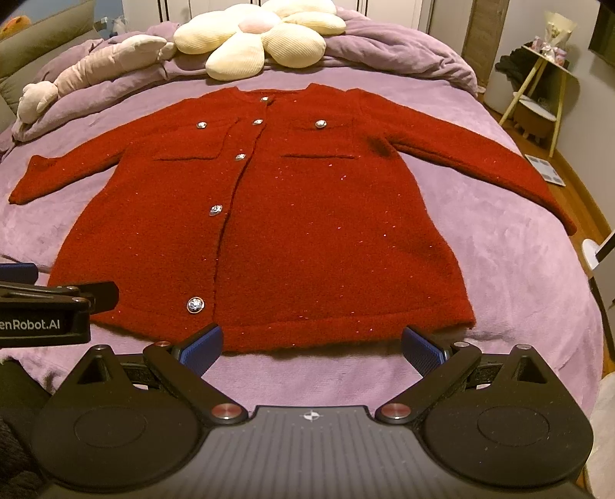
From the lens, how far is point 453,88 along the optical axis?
2.180ft

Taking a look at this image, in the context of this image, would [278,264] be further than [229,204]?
No

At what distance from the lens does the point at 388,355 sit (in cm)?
24.1

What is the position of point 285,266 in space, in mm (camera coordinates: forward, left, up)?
(276, 25, -6)

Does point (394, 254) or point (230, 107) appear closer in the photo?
point (394, 254)

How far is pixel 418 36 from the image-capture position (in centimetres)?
64.0

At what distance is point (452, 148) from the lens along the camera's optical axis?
0.411 metres

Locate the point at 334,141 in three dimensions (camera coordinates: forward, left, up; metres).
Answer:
(0.417, -0.037, 0.185)

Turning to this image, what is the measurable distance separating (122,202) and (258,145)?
0.722 ft

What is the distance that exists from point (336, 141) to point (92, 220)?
1.242 feet

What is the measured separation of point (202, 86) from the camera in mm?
653

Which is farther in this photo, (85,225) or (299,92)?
(299,92)

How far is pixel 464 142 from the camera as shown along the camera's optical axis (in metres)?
0.430

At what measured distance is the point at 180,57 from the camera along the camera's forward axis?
2.157ft

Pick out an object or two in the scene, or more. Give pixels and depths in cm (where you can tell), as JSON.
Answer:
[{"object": "red knitted cardigan", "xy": [300, 230], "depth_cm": 30.3}, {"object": "purple bed cover", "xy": [518, 268], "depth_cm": 28.5}, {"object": "yellow-legged side table", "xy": [559, 111]}]

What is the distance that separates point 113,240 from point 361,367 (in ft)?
1.035

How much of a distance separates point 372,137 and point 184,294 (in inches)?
13.57

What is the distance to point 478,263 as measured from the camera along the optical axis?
11.34 inches
